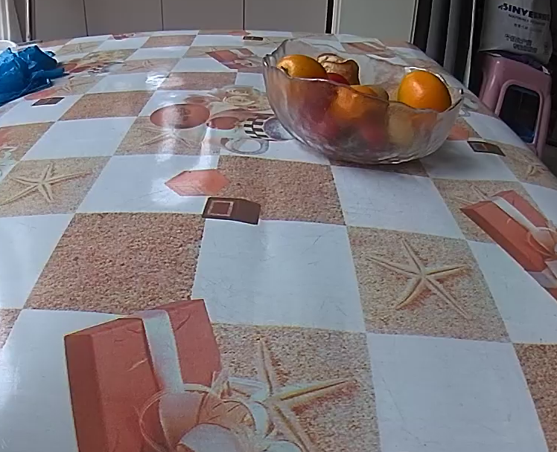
### The spot at (x=453, y=309) — depth?
A) 10.5 cm
B) 6.4 cm
C) 17.1 cm
D) 3.9 cm
C

### How far off is the spot at (x=377, y=375) from whoever took this picture?
A) 28.1 cm
B) 14.1 cm
B

### For the spot at (x=543, y=70) and the spot at (x=319, y=309), whose distance to the camera is larger?
A) the spot at (x=319, y=309)
B) the spot at (x=543, y=70)
B

### What distance separates the spot at (x=445, y=25) from the spot at (x=377, y=375)?
A) 156.8 cm
B) 254.3 cm
C) 96.7 cm
D) 412.2 cm
A

### What depth would a depth sensor at the camera report for the spot at (x=445, y=25)?
A) 63.8 cm
B) 140.0 cm
C) 307.2 cm
B

### What's the z-distance of the spot at (x=87, y=355) from the camera?
A) 22.5 cm
B) 13.5 cm
C) 8.1 cm
B

